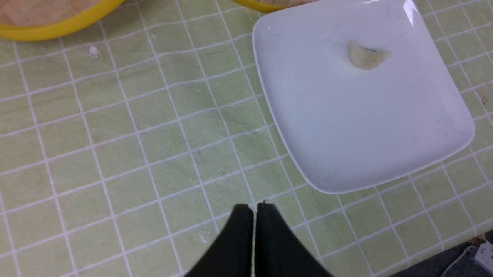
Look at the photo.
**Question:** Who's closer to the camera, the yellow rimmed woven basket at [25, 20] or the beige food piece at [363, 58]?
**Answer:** the yellow rimmed woven basket

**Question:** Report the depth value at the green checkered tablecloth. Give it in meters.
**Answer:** 0.385 m

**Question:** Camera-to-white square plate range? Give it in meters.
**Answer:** 0.425 m

